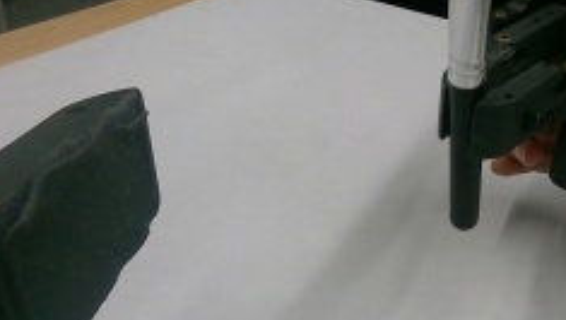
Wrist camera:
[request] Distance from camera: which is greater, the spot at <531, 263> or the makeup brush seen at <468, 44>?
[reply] the spot at <531, 263>
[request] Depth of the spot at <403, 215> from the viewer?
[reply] 30.3 centimetres
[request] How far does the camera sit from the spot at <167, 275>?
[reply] 26.7 centimetres
